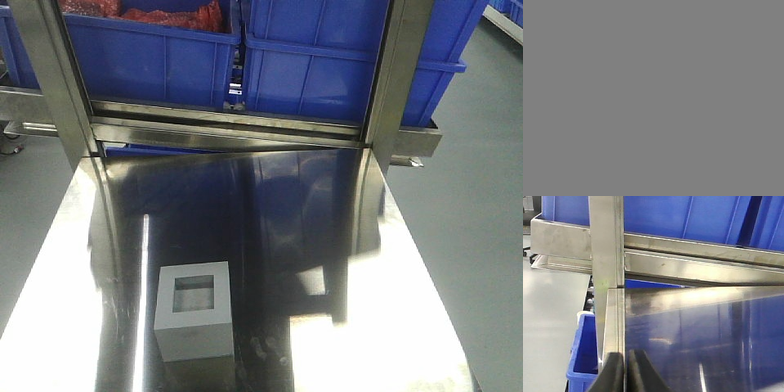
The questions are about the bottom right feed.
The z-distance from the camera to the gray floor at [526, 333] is 200.2 cm.
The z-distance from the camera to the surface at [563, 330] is 205.5 cm.
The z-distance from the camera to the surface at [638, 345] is 43.7 cm.
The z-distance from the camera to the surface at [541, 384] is 157.1 cm.
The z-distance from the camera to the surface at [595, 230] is 58.2 cm.
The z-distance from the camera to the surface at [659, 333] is 47.2 cm.
